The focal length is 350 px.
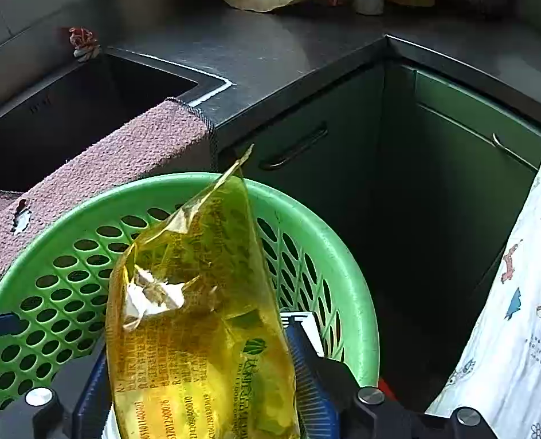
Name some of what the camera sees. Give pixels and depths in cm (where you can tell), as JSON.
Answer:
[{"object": "pink towel", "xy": [87, 178], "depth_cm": 32.1}, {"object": "sink", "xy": [63, 102], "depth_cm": 57.4}, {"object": "green perforated basket", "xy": [351, 275], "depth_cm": 19.5}, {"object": "yellow transparent wrapper", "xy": [212, 366]}]

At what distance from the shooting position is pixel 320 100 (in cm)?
47.0

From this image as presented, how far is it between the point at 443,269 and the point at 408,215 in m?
0.148

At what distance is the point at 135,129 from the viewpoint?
363mm

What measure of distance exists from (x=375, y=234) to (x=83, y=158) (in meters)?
0.681

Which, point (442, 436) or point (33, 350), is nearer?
point (442, 436)

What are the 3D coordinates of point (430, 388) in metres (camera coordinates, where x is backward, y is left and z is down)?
(-0.766, -0.433, 0.416)

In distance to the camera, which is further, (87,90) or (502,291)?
(87,90)

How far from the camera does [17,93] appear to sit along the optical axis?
0.550 metres

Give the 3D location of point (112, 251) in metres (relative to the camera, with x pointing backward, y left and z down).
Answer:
(-0.283, 0.136, 0.027)

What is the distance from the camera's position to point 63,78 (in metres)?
0.554

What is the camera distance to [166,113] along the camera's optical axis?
0.376 m

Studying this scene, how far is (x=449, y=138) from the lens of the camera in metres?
0.538

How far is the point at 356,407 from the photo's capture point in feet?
0.245

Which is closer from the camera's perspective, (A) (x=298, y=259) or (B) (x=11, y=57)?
(A) (x=298, y=259)

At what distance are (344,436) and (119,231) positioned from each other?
25.6cm

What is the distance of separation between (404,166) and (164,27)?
0.557 m

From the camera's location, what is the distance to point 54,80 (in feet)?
1.792
